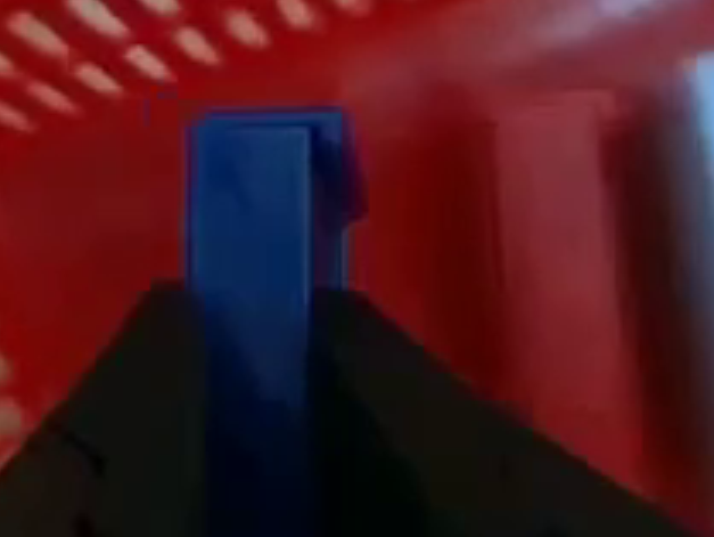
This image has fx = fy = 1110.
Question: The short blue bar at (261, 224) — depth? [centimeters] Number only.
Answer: 10.4

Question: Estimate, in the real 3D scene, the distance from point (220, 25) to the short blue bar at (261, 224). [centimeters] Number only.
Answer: 4.6

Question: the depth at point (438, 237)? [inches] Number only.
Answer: 6.5

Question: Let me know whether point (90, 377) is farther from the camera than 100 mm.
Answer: no

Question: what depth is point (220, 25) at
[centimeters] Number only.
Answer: 14.0

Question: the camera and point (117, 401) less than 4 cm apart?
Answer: no

